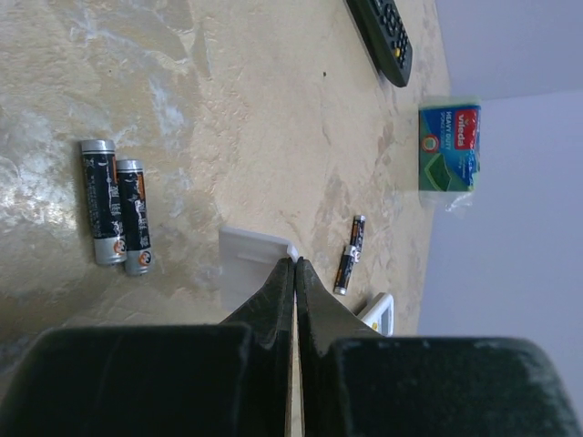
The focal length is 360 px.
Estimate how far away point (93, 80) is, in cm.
12.1
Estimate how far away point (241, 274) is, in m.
0.17
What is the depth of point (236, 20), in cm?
17.9
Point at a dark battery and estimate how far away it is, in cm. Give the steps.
Position in the image: (97, 152)
Endpoints: (96, 140), (110, 264)
Span in the image = sqrt((110 - 96)^2 + (264 - 140)^2) = 125 px
Real span: about 4.2 cm
Depth = focal length * real span / span in the image = 360 * 4.2 / 125 = 12.1 cm
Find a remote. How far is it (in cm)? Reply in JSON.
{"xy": [377, 17], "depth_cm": 29.1}
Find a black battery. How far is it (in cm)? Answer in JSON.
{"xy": [357, 237], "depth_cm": 31.6}
